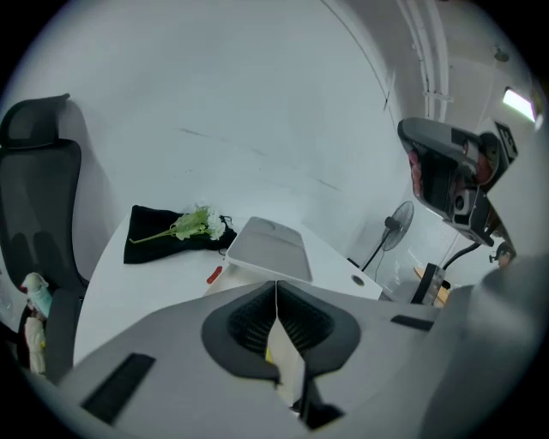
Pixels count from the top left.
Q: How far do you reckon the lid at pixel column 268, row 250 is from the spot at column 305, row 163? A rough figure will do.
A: approximately 53 centimetres
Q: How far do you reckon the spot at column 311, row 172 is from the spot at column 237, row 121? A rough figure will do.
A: approximately 47 centimetres
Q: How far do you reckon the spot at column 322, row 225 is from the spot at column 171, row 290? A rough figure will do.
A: approximately 104 centimetres
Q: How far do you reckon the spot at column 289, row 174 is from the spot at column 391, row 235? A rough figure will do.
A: approximately 188 centimetres
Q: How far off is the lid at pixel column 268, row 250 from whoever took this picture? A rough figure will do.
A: approximately 32 centimetres
